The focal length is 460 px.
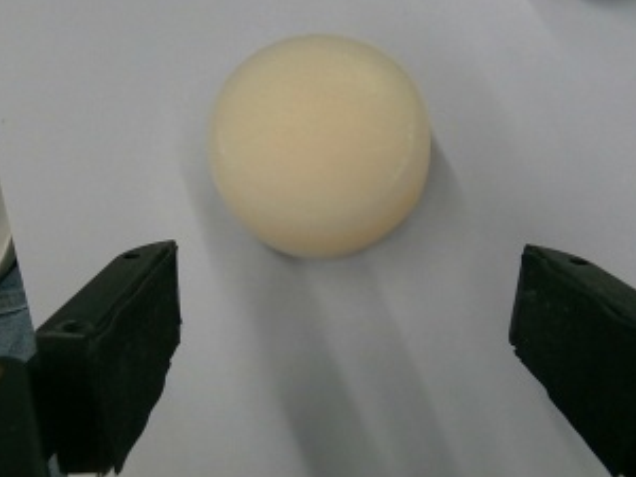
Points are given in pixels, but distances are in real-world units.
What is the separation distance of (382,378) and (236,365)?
1.82 inches

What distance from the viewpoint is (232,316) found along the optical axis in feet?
0.492

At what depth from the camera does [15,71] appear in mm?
173

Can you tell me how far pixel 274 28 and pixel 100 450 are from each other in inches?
6.27

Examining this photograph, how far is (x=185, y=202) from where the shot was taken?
0.160 meters

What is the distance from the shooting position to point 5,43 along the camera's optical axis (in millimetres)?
177

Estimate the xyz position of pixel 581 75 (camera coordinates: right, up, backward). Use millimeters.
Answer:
(96, 60, -170)

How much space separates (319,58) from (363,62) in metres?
0.013

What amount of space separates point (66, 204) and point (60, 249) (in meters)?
0.016

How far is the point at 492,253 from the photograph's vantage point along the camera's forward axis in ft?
0.506

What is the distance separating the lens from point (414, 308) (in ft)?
0.493

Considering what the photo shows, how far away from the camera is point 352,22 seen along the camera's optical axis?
0.177 meters

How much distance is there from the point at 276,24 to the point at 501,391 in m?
0.153

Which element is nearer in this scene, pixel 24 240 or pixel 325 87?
pixel 325 87

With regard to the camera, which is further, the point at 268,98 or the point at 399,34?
the point at 399,34

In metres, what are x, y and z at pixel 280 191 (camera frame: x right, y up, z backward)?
(-0.010, 0.013, -0.125)

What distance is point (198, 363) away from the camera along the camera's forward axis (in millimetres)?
146

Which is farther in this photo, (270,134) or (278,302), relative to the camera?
(278,302)

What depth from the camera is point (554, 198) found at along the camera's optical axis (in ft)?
0.520

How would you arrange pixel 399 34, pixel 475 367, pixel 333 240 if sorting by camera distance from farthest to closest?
pixel 399 34, pixel 475 367, pixel 333 240

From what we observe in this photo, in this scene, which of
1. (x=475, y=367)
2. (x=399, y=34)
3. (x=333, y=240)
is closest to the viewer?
(x=333, y=240)

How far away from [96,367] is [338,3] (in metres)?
0.165

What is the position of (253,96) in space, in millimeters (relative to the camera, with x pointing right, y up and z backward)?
(-19, 41, -132)
